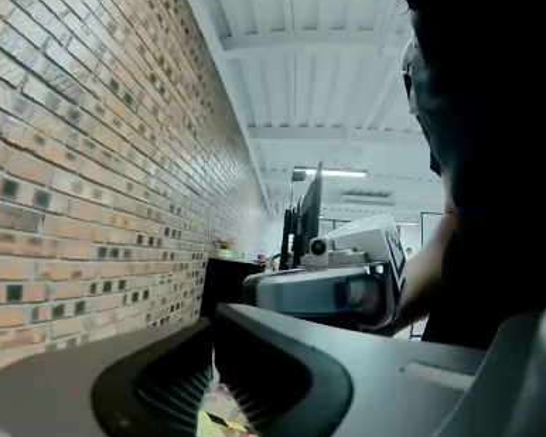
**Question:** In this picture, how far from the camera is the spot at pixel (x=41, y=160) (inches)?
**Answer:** 12.1 inches

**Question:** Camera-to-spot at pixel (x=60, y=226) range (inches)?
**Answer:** 15.2 inches

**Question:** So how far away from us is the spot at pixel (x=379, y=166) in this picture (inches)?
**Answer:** 170.1 inches

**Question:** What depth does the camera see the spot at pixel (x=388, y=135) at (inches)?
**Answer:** 125.5 inches

